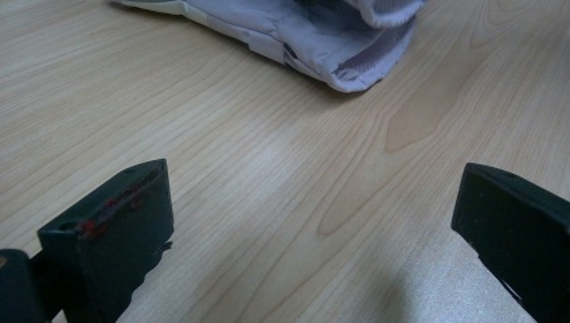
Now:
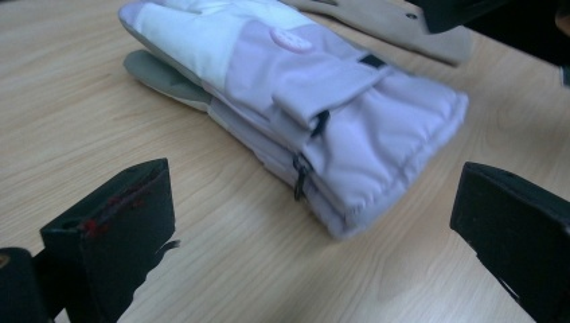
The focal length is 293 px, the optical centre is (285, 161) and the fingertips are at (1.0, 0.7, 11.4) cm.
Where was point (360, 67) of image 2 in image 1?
out of view
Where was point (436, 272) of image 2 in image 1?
[448, 124]
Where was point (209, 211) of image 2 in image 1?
[193, 95]
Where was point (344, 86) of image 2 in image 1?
out of view
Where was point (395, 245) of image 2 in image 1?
[400, 106]
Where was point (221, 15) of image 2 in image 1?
out of view
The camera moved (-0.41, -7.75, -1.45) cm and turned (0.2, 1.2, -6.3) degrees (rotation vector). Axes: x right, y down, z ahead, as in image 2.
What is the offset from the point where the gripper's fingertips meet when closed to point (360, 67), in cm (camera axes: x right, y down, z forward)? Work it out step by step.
Same point in image 1: out of view, so can't triangulate
Depth ~ 17.6 cm
Right of the camera = (x - centre x) * depth / focal length = (360 - 285) * 17.6 / 293 = 4.5 cm
Down from the camera = (y - centre y) * depth / focal length = (67 - 161) * 17.6 / 293 = -5.6 cm
Offset = (right, down, depth) - fingertips = (4.5, -5.6, 17.6) - (1.0, 0.7, 11.4) = (3.5, -6.3, 6.2) cm
Between the fingers? no
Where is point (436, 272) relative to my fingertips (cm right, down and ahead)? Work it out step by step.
Same point in image 1: (448, 124)
Lens distortion: small
Without the rotation = (448, 124) rotated by (-0.2, -1.2, 6.3) degrees = (443, 143)
Shift in y = 143 - 272 = -129 px
Pixels from centre = 143 - 161 = -18 px
Depth = (focal length * move down - pixels from centre * move ahead) / shift = (293 * (-7.75) - (-18) * (-1.45)) / (-129) = (-2270.75 - 26.1) / (-129) = -2296.85 / (-129) = 17.8 cm
Right of the camera = (x - centre x) * depth / focal length = (436 - 285) * 17.8 / 293 = 9.2 cm
Down from the camera = (y - centre y) * depth / focal length = (272 - 161) * 17.8 / 293 = 6.7 cm
Offset = (right, down, depth) - fingertips = (9.2, 6.7, 17.8) - (1.0, 0.7, 11.4) = (8.2, 6.0, 6.4) cm
Between the fingers? no
